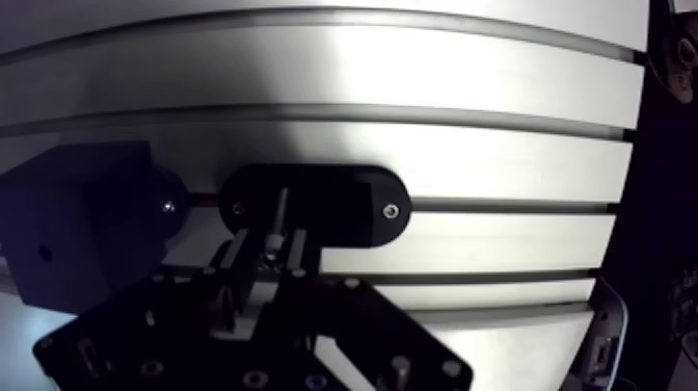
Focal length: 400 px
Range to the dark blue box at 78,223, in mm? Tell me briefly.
The camera sees the dark blue box at 78,223 at a depth of 150 mm.

